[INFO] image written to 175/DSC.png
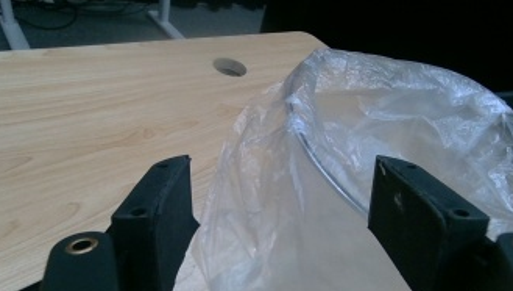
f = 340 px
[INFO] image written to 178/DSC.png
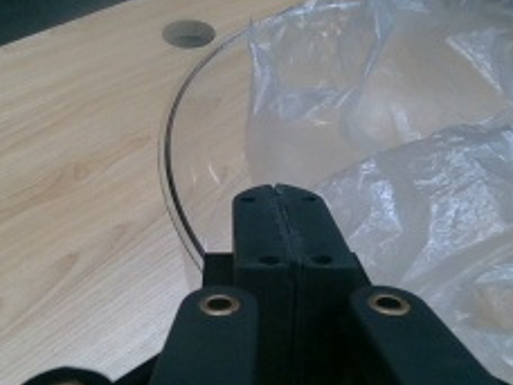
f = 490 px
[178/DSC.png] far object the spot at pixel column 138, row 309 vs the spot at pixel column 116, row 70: spot at pixel column 116, row 70
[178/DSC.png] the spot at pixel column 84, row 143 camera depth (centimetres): 35.1
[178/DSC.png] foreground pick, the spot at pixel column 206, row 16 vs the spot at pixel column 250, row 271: spot at pixel column 250, row 271
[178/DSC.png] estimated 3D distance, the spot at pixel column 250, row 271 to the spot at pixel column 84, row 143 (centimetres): 30.2
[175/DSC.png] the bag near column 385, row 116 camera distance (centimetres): 20.7
